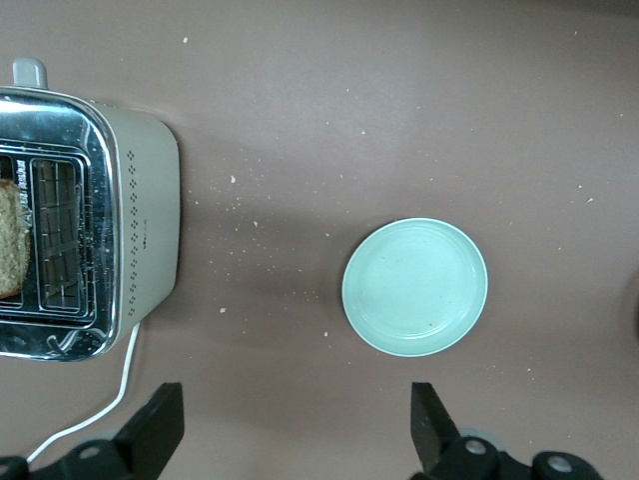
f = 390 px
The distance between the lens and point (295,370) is 22.6 inches.
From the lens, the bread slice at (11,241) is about 13.5 inches away.
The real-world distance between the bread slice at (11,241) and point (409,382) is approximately 20.4 inches.
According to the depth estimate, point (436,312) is 21.6 inches from the camera.
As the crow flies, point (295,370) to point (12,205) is 15.7 inches.
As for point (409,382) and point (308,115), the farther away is point (409,382).
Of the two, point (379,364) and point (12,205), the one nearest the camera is point (12,205).
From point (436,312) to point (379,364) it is 4.5 inches.
